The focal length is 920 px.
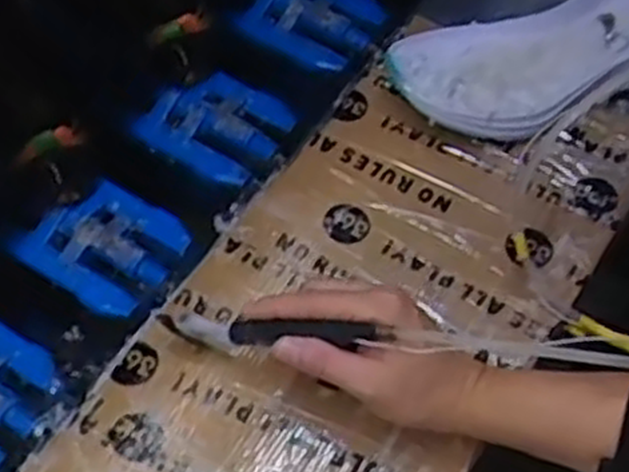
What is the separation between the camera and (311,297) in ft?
1.844

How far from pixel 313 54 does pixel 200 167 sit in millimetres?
158

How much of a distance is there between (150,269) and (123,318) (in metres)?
0.045

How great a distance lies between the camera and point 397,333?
0.541 metres

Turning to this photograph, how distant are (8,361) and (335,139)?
29.7cm

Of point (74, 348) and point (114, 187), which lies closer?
point (74, 348)

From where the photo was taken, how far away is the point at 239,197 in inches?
28.38

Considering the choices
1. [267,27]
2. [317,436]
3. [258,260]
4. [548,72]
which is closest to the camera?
[317,436]

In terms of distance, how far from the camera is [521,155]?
0.709 meters

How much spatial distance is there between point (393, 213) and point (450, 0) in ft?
1.026

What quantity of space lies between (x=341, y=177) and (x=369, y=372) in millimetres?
198

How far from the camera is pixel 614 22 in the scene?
0.748 metres

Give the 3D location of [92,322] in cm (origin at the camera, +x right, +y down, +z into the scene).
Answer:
(-16.6, 6.5, 68.6)

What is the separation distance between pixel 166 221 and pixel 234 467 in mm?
223

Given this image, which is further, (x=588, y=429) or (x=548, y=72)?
(x=548, y=72)

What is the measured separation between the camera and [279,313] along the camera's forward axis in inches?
22.37

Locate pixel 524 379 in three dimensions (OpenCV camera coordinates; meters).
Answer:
(0.130, 0.089, 0.565)

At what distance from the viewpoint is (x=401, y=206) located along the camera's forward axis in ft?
2.259

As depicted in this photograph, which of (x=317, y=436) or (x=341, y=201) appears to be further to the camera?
(x=341, y=201)

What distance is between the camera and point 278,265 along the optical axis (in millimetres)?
661

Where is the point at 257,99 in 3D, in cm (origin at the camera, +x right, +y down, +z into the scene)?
(-4.9, -11.7, 79.2)

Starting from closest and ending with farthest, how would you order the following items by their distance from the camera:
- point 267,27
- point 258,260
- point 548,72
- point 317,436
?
point 317,436
point 258,260
point 548,72
point 267,27

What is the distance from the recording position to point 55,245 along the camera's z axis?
0.730 meters
